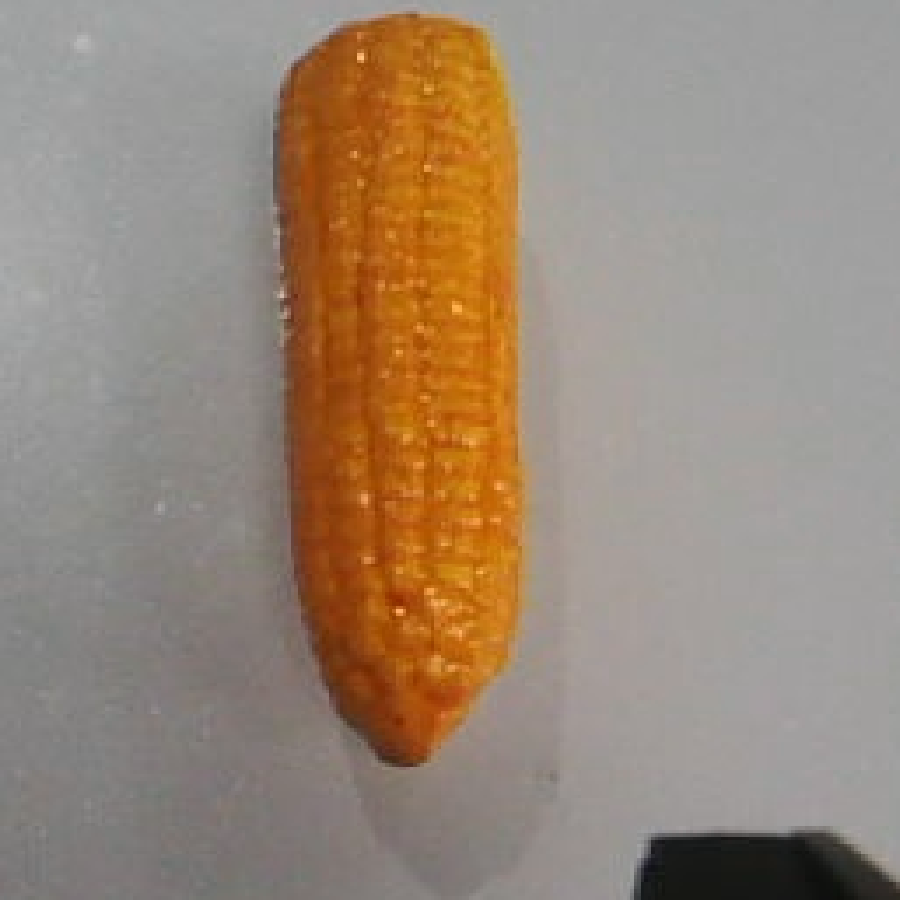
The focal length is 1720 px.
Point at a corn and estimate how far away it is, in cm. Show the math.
Pixel: (404, 376)
Endpoints: (394, 15), (412, 764)
Size in pixels = √((412 - 394)² + (764 - 15)²) = 749 px
Actual size ≈ 13.2 cm
Distance from the camera = focal length · actual size / size in pixels = 1720 · 13.2 / 749 = 30.3 cm
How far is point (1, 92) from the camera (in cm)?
35.8
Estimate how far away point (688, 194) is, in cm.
34.5
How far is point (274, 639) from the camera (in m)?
0.31
